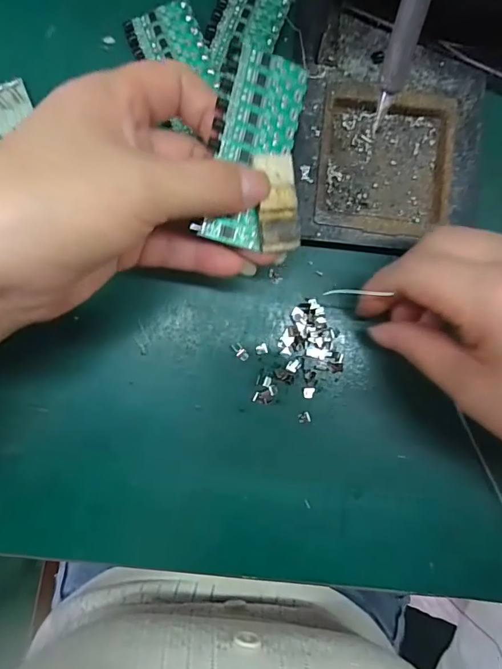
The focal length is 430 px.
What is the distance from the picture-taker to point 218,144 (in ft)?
0.58

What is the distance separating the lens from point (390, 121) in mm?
234

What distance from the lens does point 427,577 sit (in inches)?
8.86

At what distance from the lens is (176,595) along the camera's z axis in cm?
30.5

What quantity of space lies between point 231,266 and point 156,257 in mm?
34

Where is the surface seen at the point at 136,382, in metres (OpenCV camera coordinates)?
(-0.060, 0.025, 0.226)

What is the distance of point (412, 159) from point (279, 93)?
91 mm

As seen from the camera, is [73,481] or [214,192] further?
[73,481]

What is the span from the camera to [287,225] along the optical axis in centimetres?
18.3

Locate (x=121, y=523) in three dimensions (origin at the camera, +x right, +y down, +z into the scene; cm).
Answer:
(-6.5, 9.4, 21.5)

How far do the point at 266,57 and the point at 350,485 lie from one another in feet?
0.67

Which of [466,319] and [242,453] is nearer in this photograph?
[466,319]

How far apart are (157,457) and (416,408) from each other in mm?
138

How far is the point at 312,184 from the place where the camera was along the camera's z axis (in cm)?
22.1

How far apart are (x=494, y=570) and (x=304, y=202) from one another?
21.8cm

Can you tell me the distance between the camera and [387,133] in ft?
0.77

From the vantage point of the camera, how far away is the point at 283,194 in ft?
0.60

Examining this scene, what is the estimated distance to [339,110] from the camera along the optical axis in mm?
232

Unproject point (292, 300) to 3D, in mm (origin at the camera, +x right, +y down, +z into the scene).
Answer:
(22, -18, 231)

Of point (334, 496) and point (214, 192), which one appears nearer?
point (214, 192)

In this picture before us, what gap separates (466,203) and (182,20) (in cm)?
17.7
